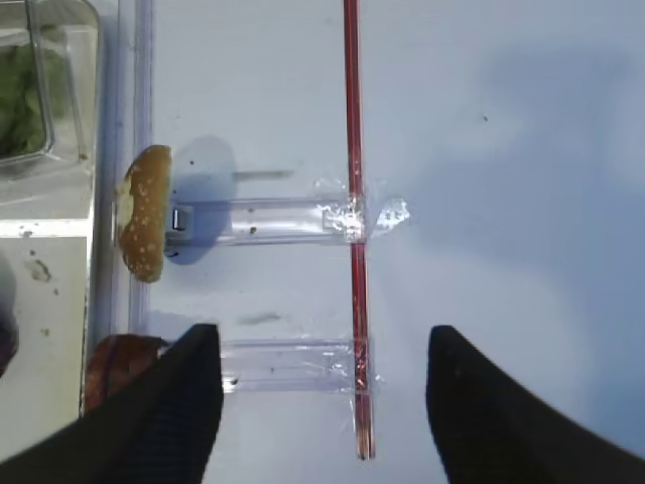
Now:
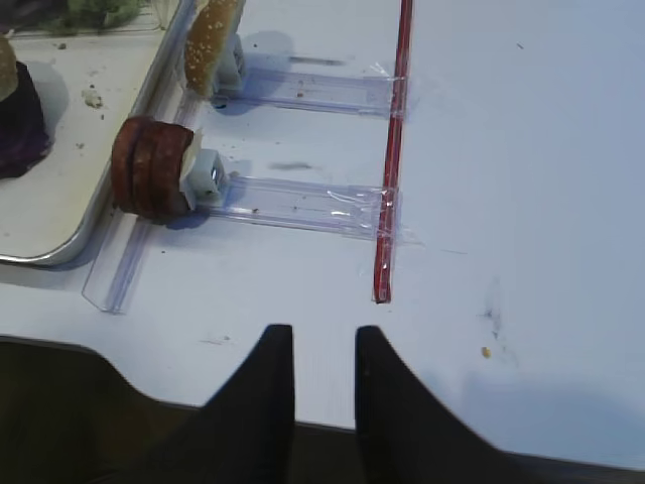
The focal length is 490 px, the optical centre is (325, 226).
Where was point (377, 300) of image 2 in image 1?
[362, 457]
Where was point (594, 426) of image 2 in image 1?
out of view
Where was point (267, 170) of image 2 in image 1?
[237, 327]
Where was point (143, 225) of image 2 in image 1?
hidden
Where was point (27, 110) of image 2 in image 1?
out of view
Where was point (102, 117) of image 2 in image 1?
[56, 292]
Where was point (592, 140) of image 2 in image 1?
[557, 242]
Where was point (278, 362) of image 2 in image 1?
on the gripper
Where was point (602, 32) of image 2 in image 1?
[574, 81]
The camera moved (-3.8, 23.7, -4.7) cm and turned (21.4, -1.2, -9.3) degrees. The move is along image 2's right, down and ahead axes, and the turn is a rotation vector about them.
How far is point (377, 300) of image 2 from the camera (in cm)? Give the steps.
Match in image 1: (362, 457)
Lens distortion: small
With the camera's turn undone = (362, 457) rotated by (-21.4, 1.2, 9.3) degrees = (318, 750)
Disparity in y = 750 − 300 = 450 px
Pixels from centre = 750 − 226 = 524 px
Depth = (focal length × move down − pixels from centre × move ahead) ÷ disparity = (490 × 23.7 − 524 × (-4.7)) ÷ 450 = (11613 − (-2462.8)) ÷ 450 = 14075.8 ÷ 450 = 31.3 cm
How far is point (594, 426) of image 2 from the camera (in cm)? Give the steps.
Match in image 1: out of view, so can't triangulate
Estimated depth ≈ 27.7 cm
